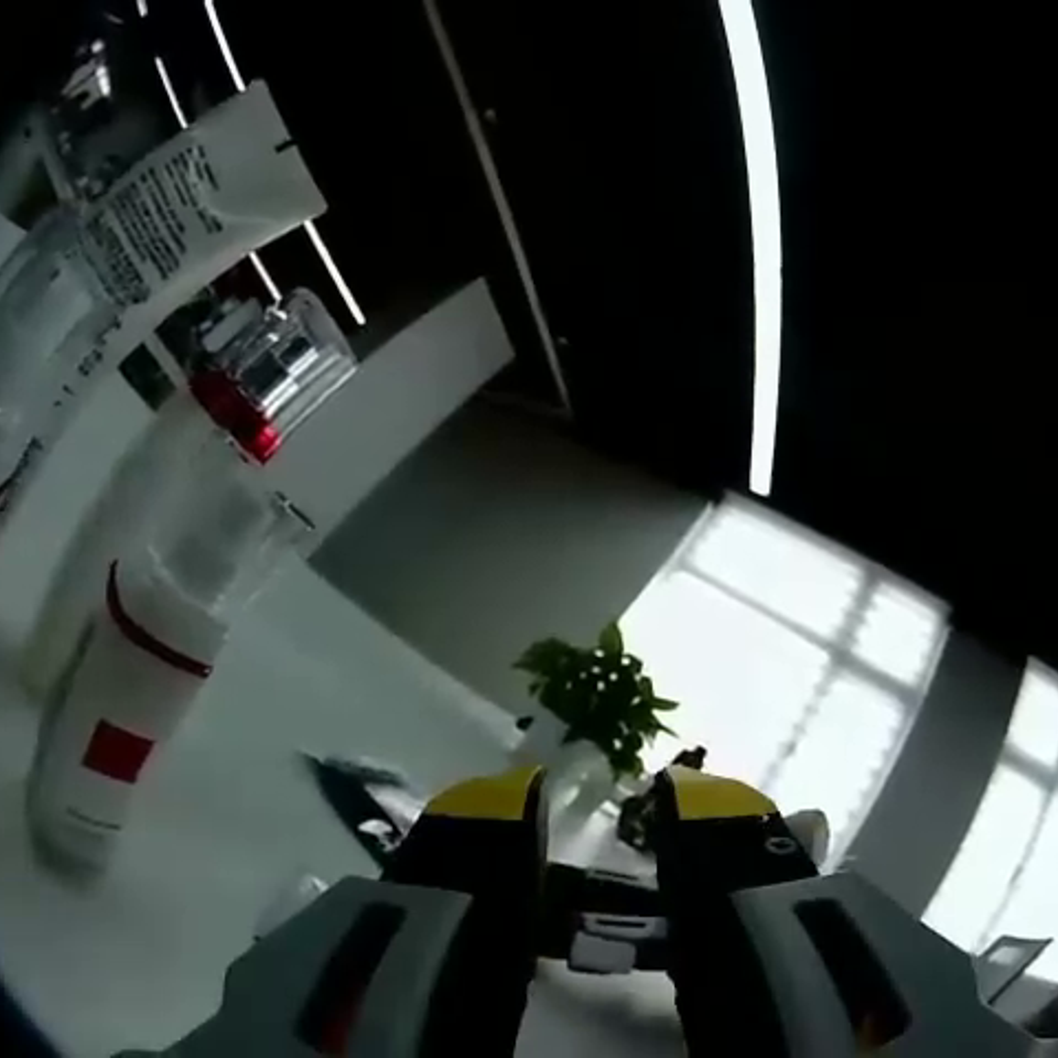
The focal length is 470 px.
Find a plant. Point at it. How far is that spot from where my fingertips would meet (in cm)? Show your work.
Where the fingertips would meet: at (582, 738), depth ≈ 12.4 cm
Plant: at (596, 688), depth ≈ 98.7 cm
Ahead = object depth − fingertip depth = 98.7 − 12.4 = 86.3 cm
Right of the fingertips ≈ 1.3 cm
Down from the fingertips ≈ 23.3 cm
Total distance = √(ahead² + right² + down²) = √(86.3² + 1.3² + 23.3²) = 89.4 cm
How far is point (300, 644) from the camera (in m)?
0.413
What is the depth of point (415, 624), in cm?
280.2
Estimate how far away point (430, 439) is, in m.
3.752
